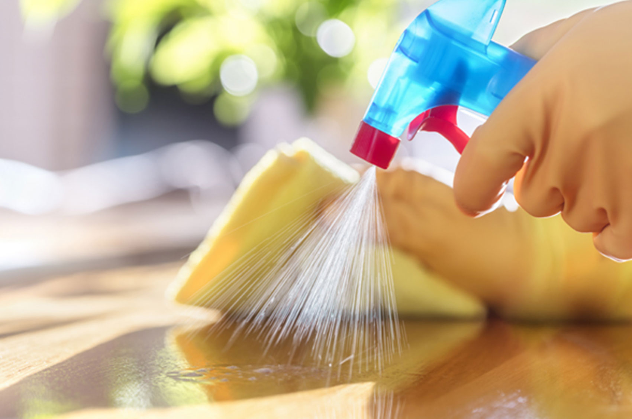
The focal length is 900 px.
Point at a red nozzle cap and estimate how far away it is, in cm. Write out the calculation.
Position in the image: (374, 146)
Endpoints: (355, 134), (392, 157)
Size in the image = √((392 − 355)² + (157 − 134)²) = 44 px
Real size ≈ 2.1 cm
Depth = focal length × real size / size in the image = 900 × 2.1 / 44 = 43.0 cm
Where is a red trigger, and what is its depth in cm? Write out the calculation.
Position in the image: (440, 125)
Endpoints: (415, 118), (469, 137)
Size in the image = √((469 − 415)² + (137 − 118)²) = 57 px
Real size ≈ 2.8 cm
Depth = focal length × real size / size in the image = 900 × 2.8 / 57 = 44.2 cm
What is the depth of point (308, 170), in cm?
52.1
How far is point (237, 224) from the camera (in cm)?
51.8
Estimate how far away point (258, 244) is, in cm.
51.6
